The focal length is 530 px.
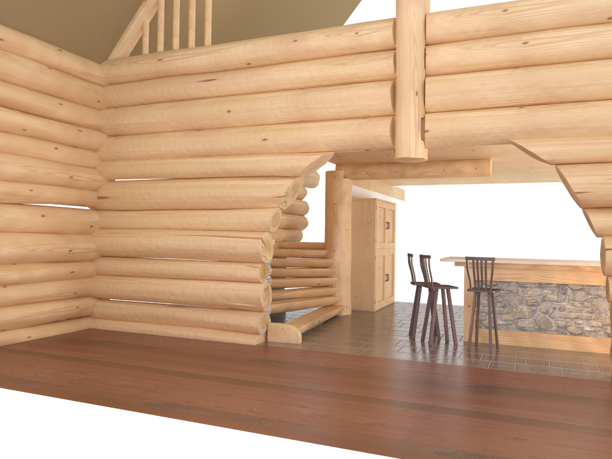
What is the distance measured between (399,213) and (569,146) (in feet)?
32.5

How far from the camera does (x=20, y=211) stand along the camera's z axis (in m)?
7.58

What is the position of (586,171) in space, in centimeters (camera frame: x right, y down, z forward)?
(318, -65, 601)

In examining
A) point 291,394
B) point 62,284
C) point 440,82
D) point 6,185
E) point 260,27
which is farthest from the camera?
point 260,27

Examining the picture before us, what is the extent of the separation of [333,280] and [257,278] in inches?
127

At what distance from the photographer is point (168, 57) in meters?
8.34

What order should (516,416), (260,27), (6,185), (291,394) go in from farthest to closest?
(260,27) → (6,185) → (291,394) → (516,416)

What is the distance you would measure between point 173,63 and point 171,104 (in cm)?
65

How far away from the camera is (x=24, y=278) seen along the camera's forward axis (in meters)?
7.57

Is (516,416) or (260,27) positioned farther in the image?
(260,27)

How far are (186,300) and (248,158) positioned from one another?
7.80 ft

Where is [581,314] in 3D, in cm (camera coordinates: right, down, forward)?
(394, 121, 758)

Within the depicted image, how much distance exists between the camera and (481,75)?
21.4ft

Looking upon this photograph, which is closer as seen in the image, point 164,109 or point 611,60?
point 611,60

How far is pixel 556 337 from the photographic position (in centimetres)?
763

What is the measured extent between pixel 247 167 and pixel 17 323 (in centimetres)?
393

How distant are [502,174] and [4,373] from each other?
408 inches

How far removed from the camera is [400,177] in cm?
1031

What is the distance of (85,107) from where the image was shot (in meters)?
8.55

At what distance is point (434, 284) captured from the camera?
8.29 metres

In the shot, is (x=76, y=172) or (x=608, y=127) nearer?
(x=608, y=127)

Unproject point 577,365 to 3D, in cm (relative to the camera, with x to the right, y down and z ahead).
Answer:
(341, 171, 666)

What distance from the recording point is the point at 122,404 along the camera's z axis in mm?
4851
